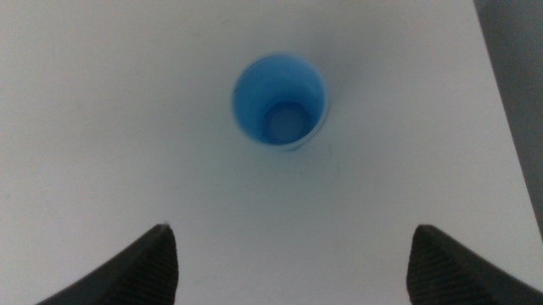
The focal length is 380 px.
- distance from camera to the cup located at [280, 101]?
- ~342 millimetres
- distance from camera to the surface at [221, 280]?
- ~326 millimetres
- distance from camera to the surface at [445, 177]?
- ~319 millimetres
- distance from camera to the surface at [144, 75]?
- ~375 millimetres
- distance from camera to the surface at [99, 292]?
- ~78 millimetres
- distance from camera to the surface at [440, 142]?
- ~325 millimetres
